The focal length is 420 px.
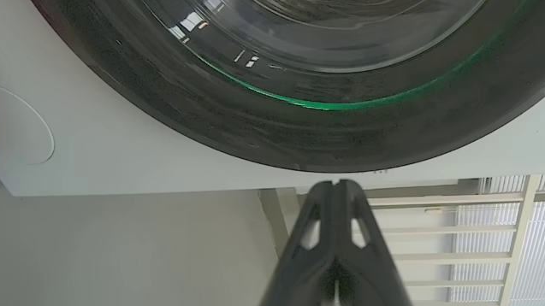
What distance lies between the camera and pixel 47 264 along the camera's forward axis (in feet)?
2.274

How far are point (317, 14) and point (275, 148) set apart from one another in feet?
0.430

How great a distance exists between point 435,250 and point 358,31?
1.590 meters

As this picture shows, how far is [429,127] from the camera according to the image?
1.186 feet

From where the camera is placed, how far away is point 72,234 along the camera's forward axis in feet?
2.436

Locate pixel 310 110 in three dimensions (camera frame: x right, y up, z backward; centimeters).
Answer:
(3.7, 4.1, -40.1)

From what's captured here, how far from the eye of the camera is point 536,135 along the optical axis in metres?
0.353

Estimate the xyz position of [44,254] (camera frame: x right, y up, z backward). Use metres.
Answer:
(-0.339, -0.153, -0.686)

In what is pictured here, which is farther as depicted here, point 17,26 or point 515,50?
point 17,26

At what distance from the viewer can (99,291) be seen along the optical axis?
81.3 centimetres

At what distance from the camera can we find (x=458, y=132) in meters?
0.348

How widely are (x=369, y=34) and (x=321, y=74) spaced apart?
59mm

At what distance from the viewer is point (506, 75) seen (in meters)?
0.315

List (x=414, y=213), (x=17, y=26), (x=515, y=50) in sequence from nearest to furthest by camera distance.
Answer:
(x=515, y=50)
(x=17, y=26)
(x=414, y=213)

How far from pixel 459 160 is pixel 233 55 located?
0.242 meters

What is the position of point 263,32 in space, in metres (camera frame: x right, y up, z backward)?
(-0.008, 0.115, -0.398)

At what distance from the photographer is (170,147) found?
1.491 ft

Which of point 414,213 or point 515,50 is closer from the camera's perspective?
point 515,50

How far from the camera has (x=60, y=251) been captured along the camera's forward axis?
0.719 m

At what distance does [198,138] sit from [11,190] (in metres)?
0.293

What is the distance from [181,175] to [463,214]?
1.437 m

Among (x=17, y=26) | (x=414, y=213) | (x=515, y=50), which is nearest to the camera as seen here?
(x=515, y=50)
